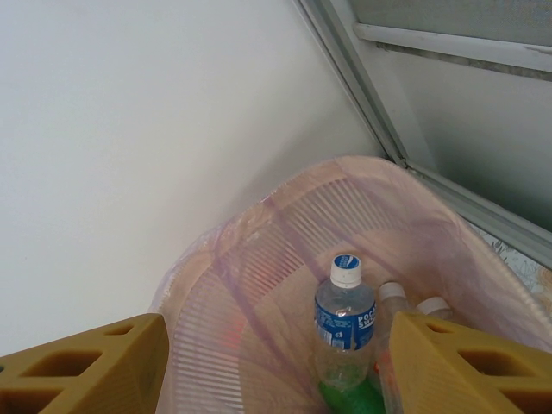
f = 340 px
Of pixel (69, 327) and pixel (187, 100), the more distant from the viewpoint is pixel (69, 327).
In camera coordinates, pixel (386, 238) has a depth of 33 cm.
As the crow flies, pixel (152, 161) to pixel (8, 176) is 17 cm.
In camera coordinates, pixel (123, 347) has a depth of 7 cm.
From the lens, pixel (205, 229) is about 60 cm away.
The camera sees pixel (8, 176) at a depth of 42 cm.
